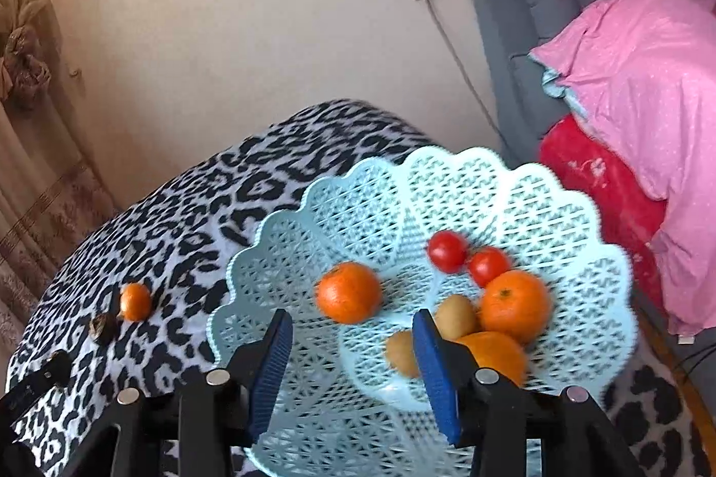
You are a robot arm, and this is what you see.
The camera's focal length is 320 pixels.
Prompt: width of the orange @ (348,292), in cm? Reply in plain English.
Response: Approximately 3.8 cm.

Prompt: In this image, which is closer: the pale blue basket @ (354,435) or the orange @ (348,292)? Reply in plain English.
Response: The pale blue basket is nearer the lens.

Prompt: how far apart the pale blue basket @ (354,435) and the tan round fruit @ (399,354)
Report lengths in cm. Reply in plain English.
Response: Roughly 4.7 cm.

